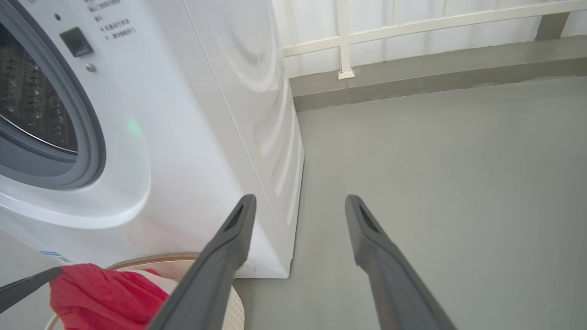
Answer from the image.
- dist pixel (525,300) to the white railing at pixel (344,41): 36.5 inches
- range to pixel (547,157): 20.7 inches
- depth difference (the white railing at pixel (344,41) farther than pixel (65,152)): 20.4 inches
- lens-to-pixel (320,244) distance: 19.6 inches
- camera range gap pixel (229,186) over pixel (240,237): 7.6 inches
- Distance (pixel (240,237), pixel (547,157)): 30.7 inches
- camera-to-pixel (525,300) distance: 13.3 inches
